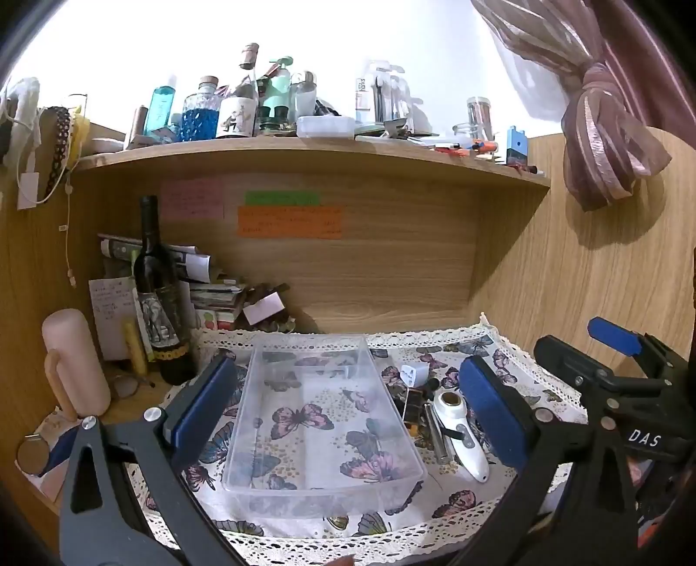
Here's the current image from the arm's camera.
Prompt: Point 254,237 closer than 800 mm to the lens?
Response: yep

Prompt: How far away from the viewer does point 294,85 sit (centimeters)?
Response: Approximately 33.8 cm.

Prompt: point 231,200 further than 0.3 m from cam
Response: yep

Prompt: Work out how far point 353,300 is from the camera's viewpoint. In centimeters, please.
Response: Close to 56.7 cm.

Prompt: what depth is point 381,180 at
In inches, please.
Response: Roughly 20.0 in from the viewpoint.

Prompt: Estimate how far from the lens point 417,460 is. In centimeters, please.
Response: Approximately 17.9 cm.

